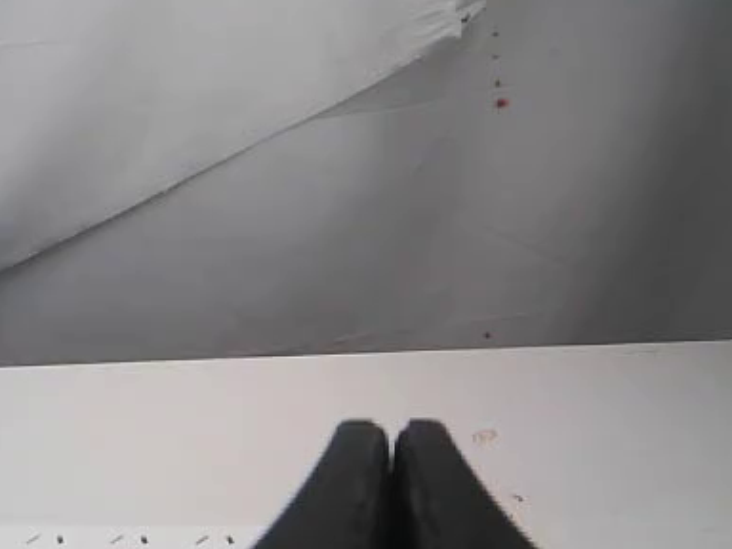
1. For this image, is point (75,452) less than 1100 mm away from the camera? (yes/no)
yes
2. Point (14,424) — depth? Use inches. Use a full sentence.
The depth of point (14,424) is 24.9 in.
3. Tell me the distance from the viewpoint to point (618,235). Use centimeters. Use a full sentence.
The distance from the camera to point (618,235) is 92.5 cm.
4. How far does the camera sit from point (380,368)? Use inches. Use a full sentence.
The distance between the lens and point (380,368) is 26.7 in.
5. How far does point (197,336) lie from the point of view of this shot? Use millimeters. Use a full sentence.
From the lens, point (197,336) is about 982 mm away.
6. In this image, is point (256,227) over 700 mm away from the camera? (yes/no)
yes
